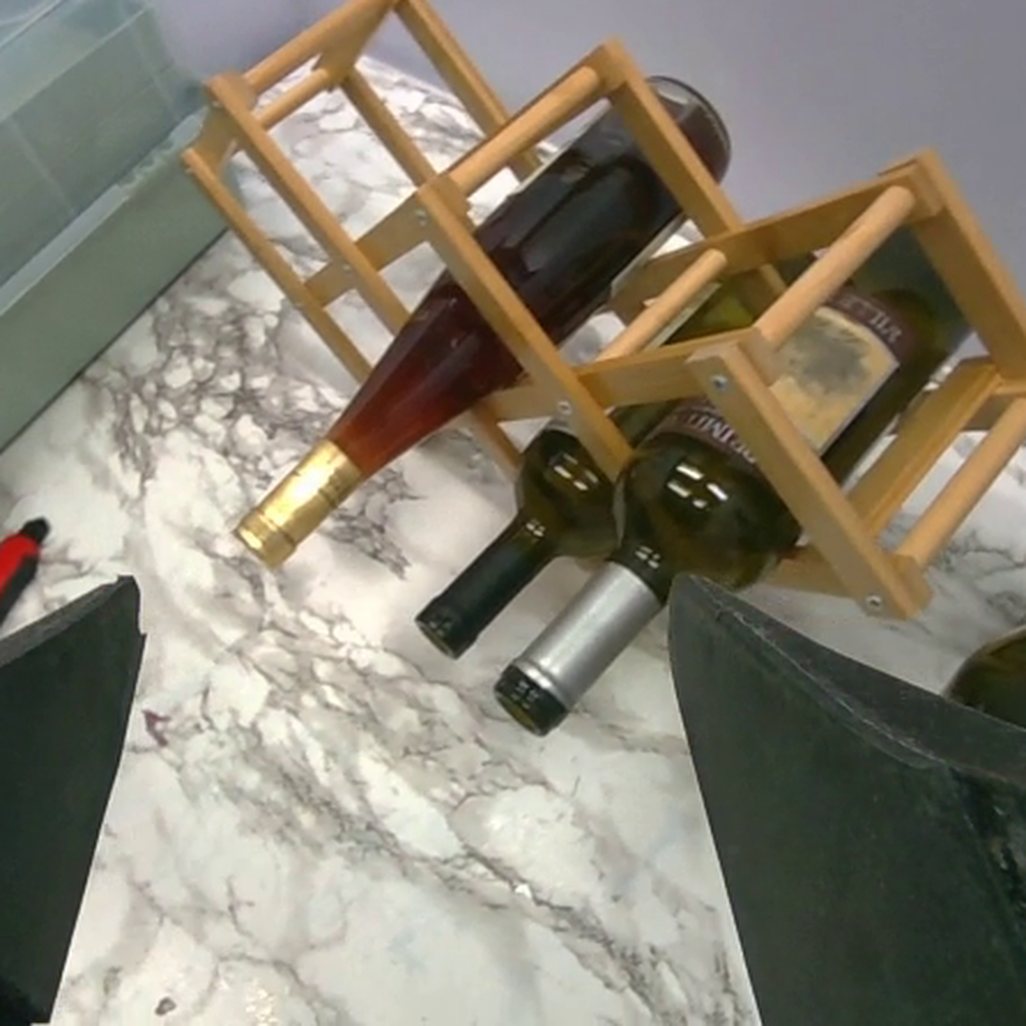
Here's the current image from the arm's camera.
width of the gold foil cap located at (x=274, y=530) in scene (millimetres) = 27
